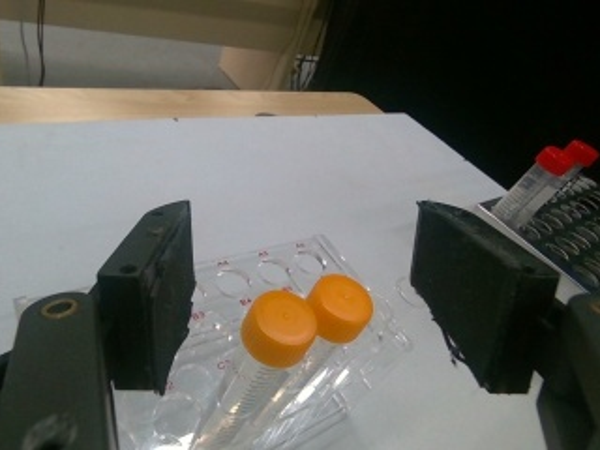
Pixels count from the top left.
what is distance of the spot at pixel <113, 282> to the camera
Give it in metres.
0.07 metres.
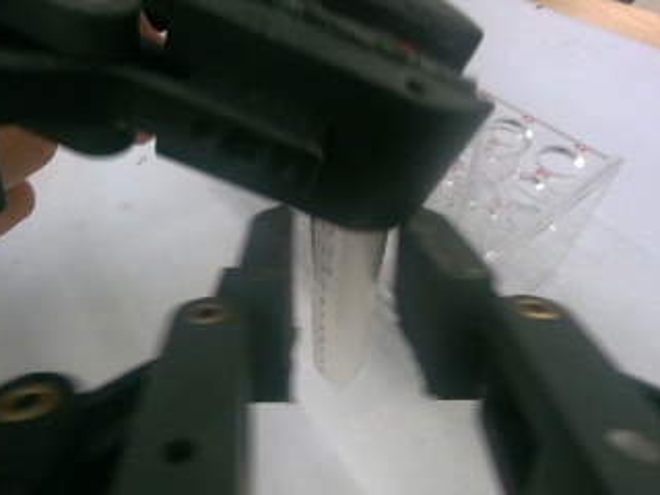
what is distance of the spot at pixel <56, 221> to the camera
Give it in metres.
0.26 metres.
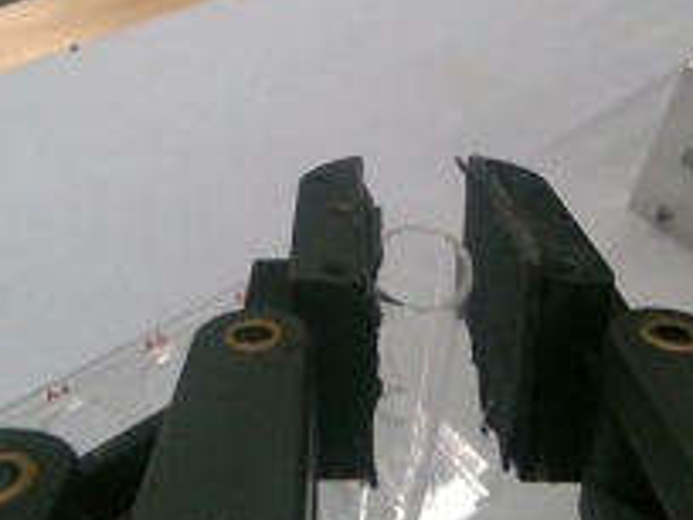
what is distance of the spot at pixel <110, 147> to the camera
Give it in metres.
0.33 metres.
